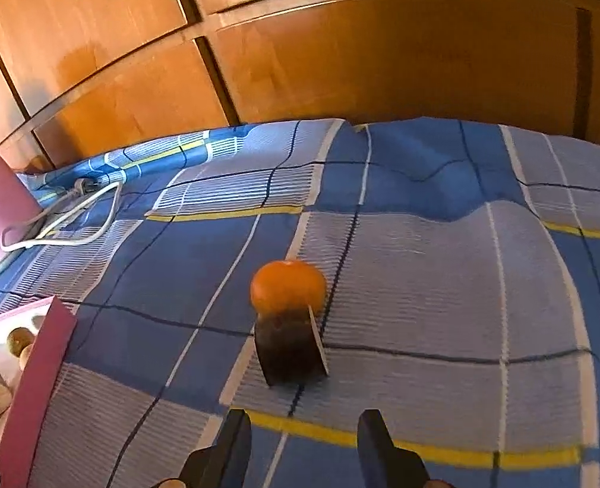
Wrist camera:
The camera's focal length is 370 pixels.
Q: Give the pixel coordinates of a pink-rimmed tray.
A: (x=41, y=371)
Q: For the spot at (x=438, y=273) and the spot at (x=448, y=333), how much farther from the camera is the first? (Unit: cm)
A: approx. 3.1 centimeters
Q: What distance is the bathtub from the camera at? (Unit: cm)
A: I'd need a view that shows the bathtub, and this one doesn't.
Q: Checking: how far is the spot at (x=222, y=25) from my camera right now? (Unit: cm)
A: approx. 34.4 centimeters
